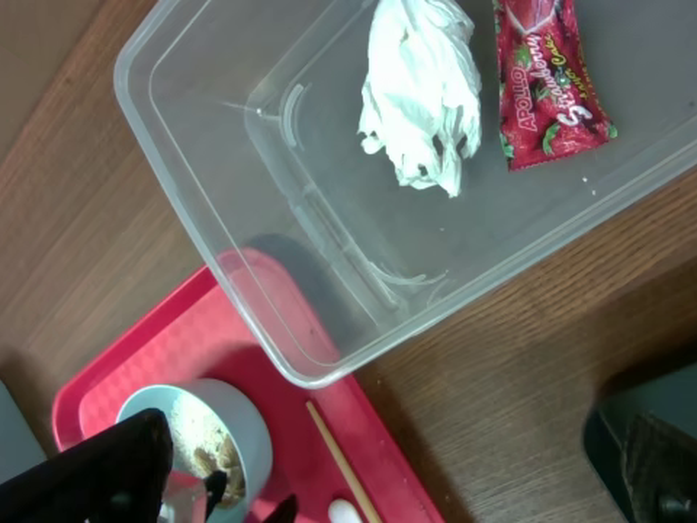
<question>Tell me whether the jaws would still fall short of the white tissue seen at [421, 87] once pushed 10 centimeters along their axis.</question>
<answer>yes</answer>
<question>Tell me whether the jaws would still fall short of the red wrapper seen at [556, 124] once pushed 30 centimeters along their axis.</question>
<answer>no</answer>
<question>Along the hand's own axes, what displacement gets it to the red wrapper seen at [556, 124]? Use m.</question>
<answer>0.08 right / 0.04 up / 0.17 forward</answer>
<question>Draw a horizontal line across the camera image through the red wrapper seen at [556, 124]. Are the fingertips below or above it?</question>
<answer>below</answer>
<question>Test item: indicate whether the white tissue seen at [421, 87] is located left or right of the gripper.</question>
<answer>right</answer>
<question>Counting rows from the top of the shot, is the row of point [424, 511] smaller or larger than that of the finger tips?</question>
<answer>larger</answer>
